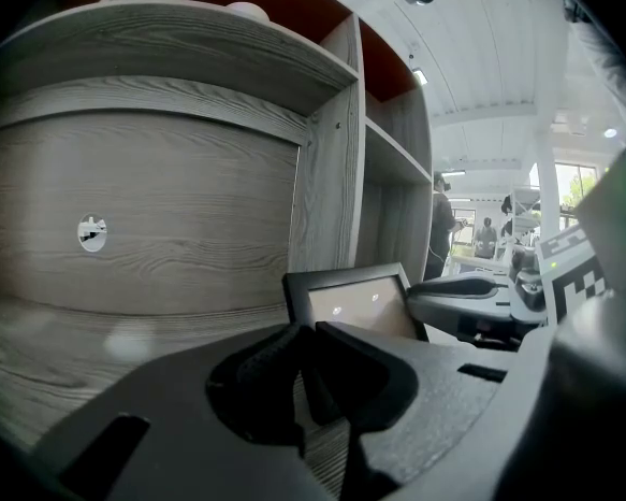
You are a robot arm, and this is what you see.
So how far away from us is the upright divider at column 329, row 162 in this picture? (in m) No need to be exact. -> 0.19 m
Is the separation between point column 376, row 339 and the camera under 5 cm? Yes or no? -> no
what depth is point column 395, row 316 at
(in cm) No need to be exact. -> 15 cm
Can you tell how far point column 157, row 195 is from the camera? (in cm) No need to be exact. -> 15 cm
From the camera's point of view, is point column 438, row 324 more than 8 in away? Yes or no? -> no
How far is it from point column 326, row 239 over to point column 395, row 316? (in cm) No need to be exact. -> 11 cm
